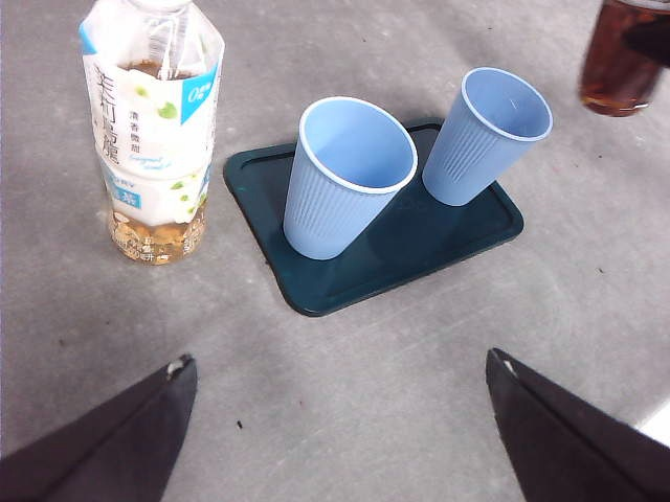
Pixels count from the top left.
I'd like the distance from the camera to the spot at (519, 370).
Around 4.2 in.
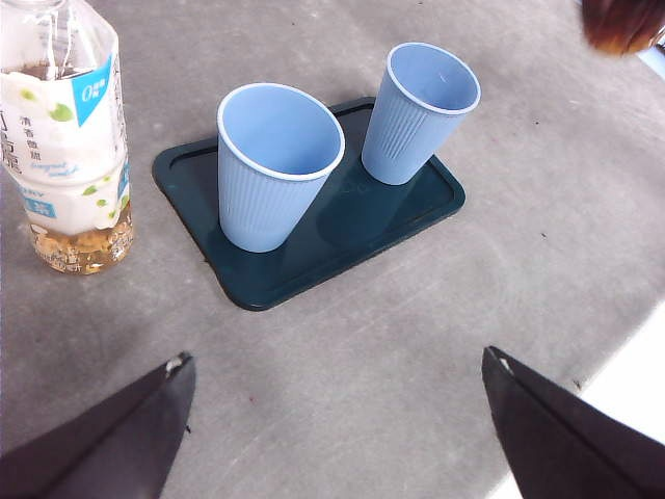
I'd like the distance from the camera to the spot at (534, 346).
Around 16.6 in.
